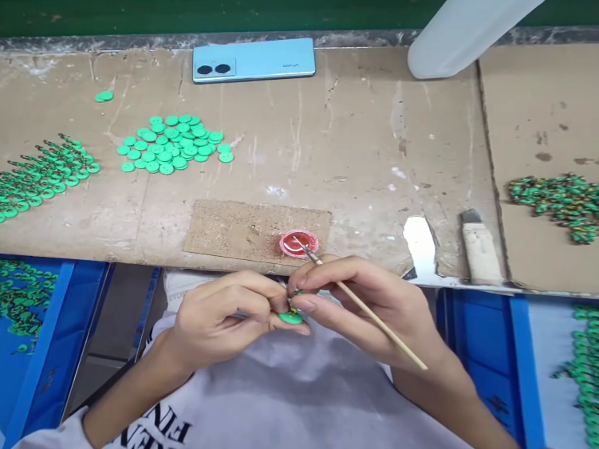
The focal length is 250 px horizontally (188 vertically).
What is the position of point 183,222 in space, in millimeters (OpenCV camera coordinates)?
(-137, -3, 281)

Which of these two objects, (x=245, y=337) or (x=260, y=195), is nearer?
(x=245, y=337)

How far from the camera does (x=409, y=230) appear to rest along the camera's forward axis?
1.113 feet

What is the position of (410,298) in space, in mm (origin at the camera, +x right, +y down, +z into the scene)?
(65, 62, 190)

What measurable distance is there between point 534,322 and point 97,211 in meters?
0.637

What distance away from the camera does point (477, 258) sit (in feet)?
1.100

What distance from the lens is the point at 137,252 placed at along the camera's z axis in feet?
0.865

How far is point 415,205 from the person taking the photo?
1.129 feet

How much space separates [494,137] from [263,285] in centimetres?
36.6

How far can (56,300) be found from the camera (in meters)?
0.313

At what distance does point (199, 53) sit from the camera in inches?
12.44

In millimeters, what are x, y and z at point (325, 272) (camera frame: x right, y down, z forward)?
(15, 42, 184)

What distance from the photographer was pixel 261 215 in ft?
0.989

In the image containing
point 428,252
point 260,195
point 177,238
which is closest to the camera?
point 177,238

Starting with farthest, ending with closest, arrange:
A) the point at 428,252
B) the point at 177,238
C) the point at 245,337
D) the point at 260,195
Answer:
the point at 428,252, the point at 260,195, the point at 177,238, the point at 245,337

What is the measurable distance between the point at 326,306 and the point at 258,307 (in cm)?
4.6

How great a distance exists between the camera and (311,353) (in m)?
0.345

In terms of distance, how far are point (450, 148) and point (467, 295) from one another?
1.206ft

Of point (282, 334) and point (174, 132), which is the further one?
point (282, 334)

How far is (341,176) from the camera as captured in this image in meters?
0.333

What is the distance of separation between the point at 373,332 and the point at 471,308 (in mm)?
454

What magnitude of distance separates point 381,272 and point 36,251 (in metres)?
0.369

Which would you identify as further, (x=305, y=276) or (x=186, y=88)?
(x=186, y=88)
